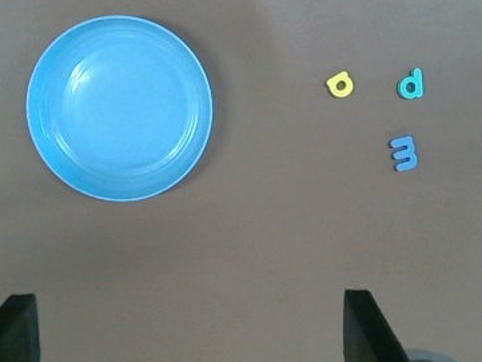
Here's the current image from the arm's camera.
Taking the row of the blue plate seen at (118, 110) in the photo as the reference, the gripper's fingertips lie below it.
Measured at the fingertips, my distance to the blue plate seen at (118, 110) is 42.0 centimetres.
